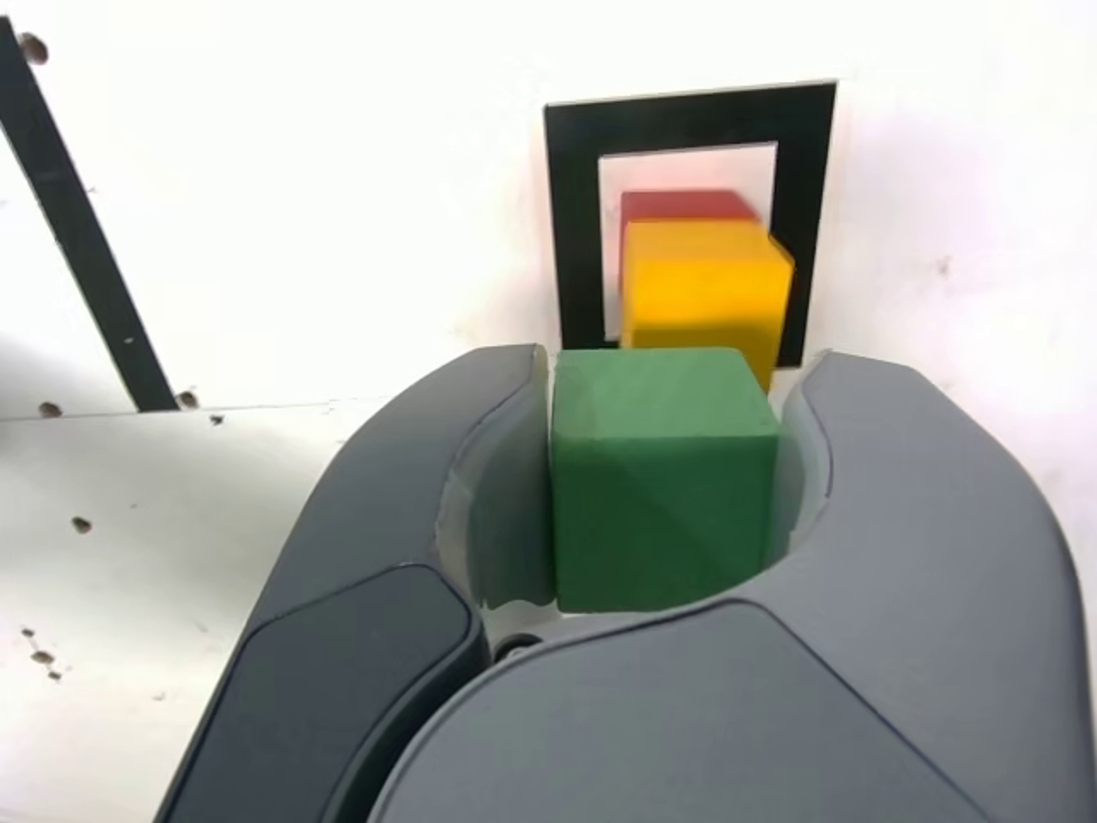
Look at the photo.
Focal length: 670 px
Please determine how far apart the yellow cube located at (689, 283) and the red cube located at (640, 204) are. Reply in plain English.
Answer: Approximately 67 mm.
